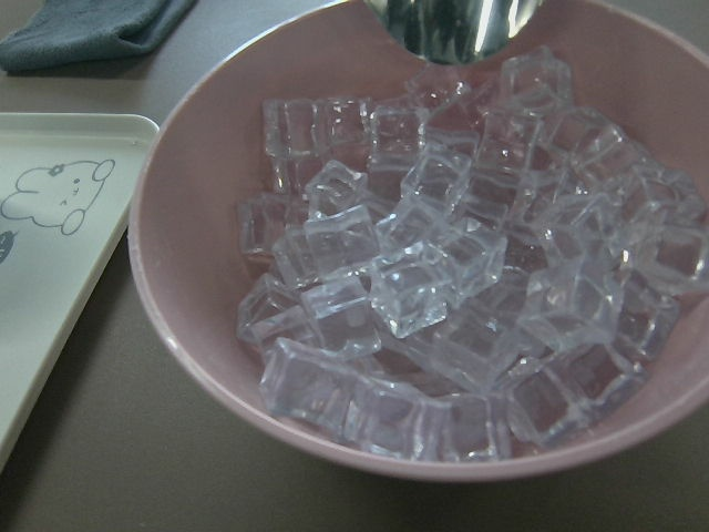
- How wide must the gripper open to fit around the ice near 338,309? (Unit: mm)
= 22
